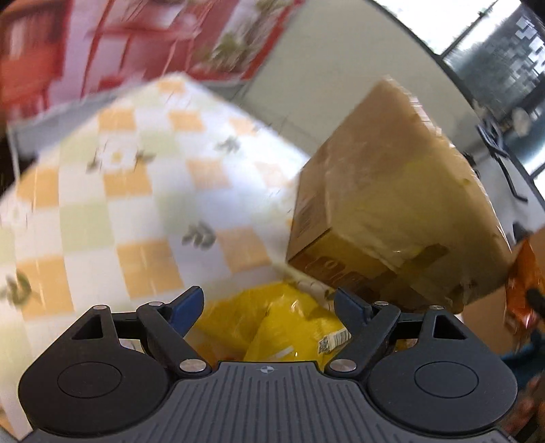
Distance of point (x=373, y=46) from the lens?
Seen from the camera, point (x=373, y=46) lies at a depth of 1.087 m.
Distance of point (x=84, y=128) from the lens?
Seen from the camera, point (x=84, y=128) lies at a depth of 0.243 m.
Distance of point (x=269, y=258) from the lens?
Seen from the camera, point (x=269, y=258) lies at a depth of 0.297 m.
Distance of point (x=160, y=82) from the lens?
Seen from the camera, point (x=160, y=82) lies at a depth of 0.369 m.
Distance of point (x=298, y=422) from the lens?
Seen from the camera, point (x=298, y=422) lies at a depth of 0.041 m.
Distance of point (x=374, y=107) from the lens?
Seen from the camera, point (x=374, y=107) lies at a depth of 0.260 m.
